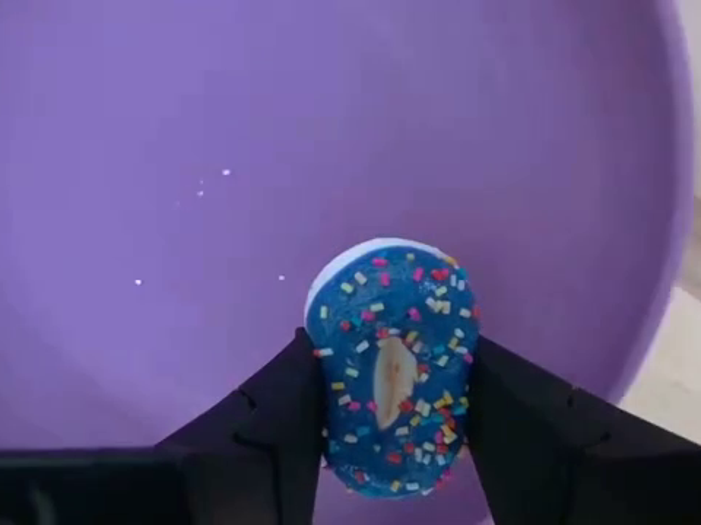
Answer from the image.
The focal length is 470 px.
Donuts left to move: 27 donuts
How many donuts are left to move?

27 donuts

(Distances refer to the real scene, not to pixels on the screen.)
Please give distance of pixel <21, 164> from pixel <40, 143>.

Roughly 0.8cm.

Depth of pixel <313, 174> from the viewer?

Around 11.4cm.

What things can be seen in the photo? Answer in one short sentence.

A donut with sprinkles, a purple plate and black gripper fingers are in view.

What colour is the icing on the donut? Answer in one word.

Blue

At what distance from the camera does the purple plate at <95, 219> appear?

Roughly 12.4cm from the viewpoint.

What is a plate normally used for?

A plate is normally used for holding or serving food.

